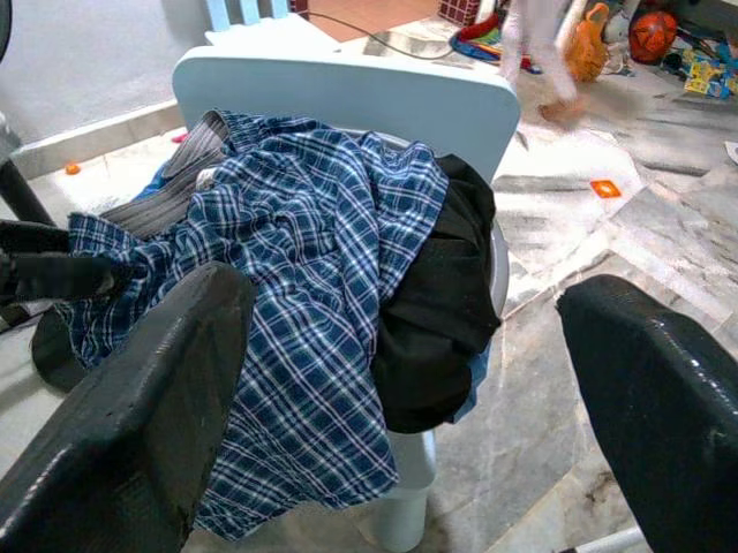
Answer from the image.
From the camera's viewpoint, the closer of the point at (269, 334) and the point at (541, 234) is the point at (269, 334).
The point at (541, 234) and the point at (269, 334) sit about 106.2 centimeters from each other.
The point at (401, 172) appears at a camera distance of 34.0 centimeters.
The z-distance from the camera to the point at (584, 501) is 81.5 centimeters.
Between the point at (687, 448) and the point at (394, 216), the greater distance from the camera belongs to the point at (394, 216).
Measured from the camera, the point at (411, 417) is 29.5 centimeters away.
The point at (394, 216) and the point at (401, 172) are 4.2 centimeters apart.
